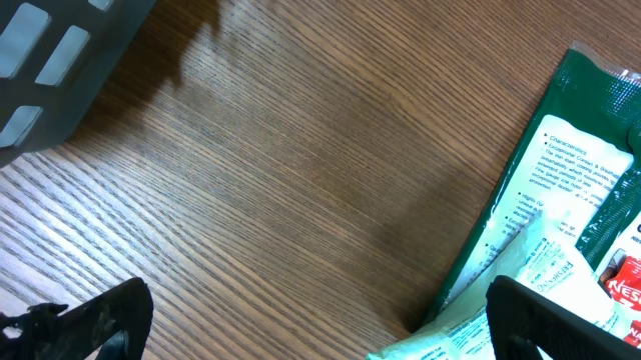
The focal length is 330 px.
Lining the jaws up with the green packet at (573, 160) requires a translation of 5.4 inches to the right and 0.2 inches up.
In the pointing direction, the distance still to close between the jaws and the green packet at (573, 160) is 3.6 inches.
